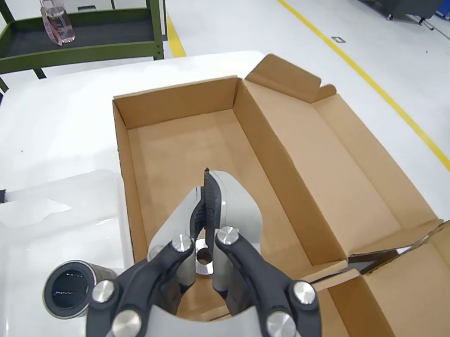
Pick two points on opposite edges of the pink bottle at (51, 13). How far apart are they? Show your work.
True span ~ 8.9 cm
Edges: (42, 16), (65, 9)
Span in pixels = sqrt((65 - 42)**2 + (16 - 9)**2) = 24 px
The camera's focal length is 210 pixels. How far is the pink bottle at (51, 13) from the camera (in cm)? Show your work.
Distance from the camera = focal length * true span / span in pixels = 210 * 8.9 / 24 = 77.9 cm
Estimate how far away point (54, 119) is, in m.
0.369
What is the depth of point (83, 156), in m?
0.334
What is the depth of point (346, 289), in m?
0.218
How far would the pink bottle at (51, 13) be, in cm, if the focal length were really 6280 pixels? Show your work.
Distance from the camera = focal length * true span / span in pixels = 6280 * 8.9 / 24 = 2328.8 cm
